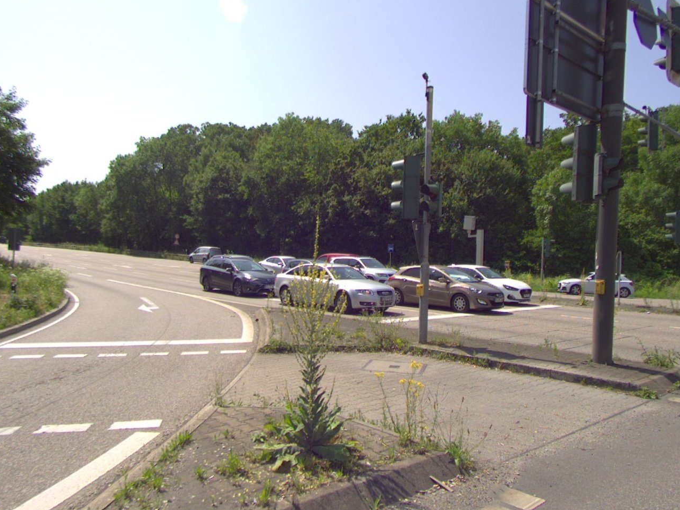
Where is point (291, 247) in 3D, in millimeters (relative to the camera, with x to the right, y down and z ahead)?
(-5156, -794, 55808)

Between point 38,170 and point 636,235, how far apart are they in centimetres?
4063

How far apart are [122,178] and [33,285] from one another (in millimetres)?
58096

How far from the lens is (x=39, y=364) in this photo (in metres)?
7.97

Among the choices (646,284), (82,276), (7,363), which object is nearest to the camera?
(7,363)

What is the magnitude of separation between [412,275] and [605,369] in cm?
1122

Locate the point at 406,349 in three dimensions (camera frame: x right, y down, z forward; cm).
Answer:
(116, 159, 929)

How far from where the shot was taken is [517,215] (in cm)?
4577

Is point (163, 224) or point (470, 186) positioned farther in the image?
point (163, 224)

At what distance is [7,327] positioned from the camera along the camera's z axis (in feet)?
36.2

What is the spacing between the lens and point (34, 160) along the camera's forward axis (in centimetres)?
2662

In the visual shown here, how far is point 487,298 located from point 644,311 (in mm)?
6061

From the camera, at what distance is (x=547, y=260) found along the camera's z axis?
133 ft

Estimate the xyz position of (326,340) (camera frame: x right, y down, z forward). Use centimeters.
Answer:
(-24, 148, 946)

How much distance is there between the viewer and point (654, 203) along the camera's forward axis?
4233 cm

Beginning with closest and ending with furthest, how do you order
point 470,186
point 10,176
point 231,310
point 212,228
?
point 231,310 → point 10,176 → point 470,186 → point 212,228

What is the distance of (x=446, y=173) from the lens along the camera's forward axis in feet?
160

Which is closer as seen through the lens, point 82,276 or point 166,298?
point 166,298

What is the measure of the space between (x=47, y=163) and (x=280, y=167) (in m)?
27.7

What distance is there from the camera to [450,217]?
4515 cm

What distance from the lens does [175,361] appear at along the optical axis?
8265 millimetres

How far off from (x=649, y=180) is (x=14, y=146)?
44.2 metres
